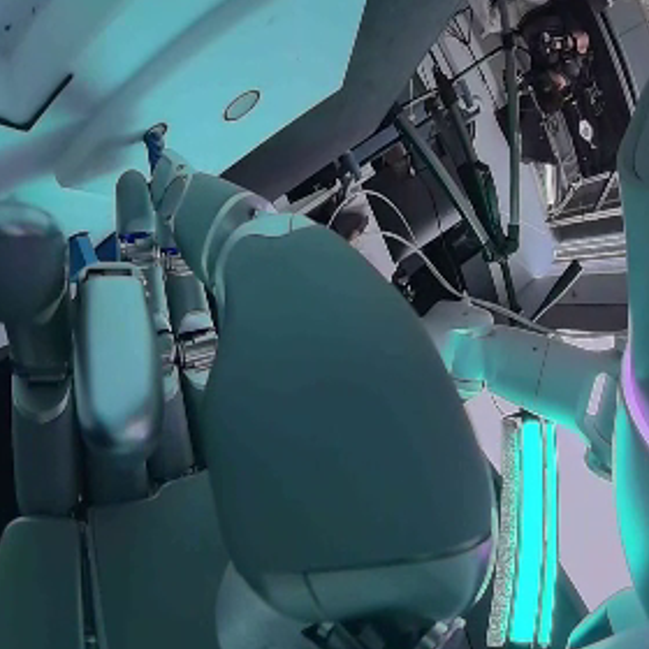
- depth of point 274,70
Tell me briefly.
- Estimated at 5.6 in.
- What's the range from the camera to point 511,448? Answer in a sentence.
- I'd say 24.5 in.
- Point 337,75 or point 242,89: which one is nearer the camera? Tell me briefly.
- Point 242,89, it seems.
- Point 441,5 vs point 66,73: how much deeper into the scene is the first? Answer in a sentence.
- Depth difference is 6.1 in.
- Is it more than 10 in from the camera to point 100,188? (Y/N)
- N
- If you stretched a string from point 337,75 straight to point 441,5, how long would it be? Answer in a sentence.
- The distance is about 4.2 in.
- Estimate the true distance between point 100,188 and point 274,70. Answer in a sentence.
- They're about 4.1 in apart.
